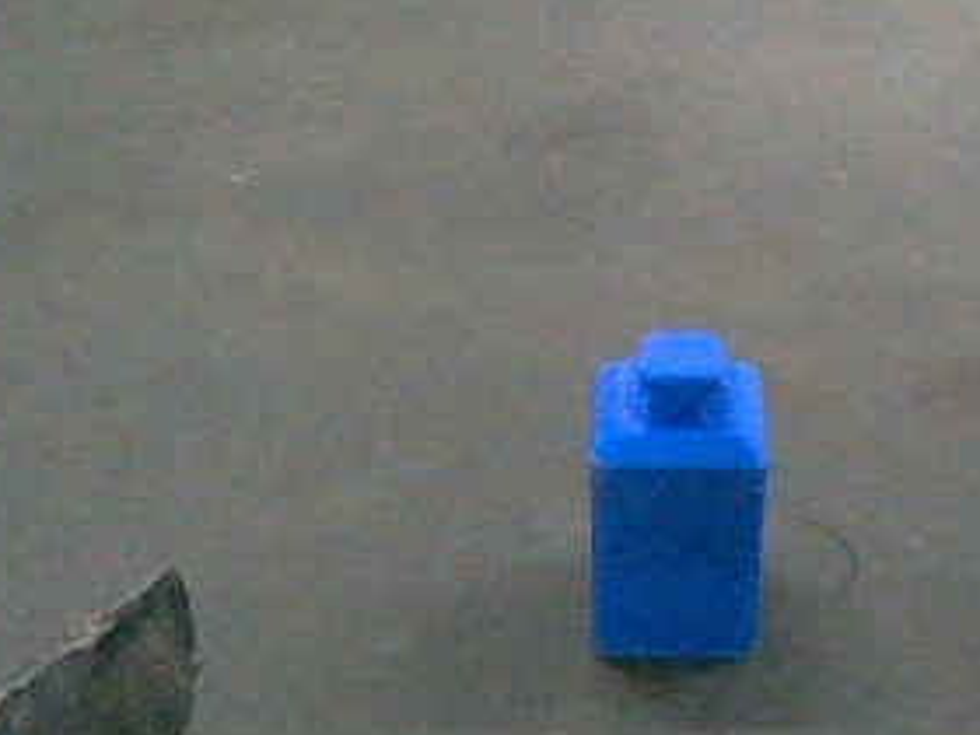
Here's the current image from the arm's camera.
Can the hand, opened 3 centimeters, get around the blue bin at pixel (x=680, y=467)?
Options: Yes | No
No
What depth does the camera see the blue bin at pixel (x=680, y=467) at?
Options: 35.9 centimeters | 18.6 centimeters
35.9 centimeters
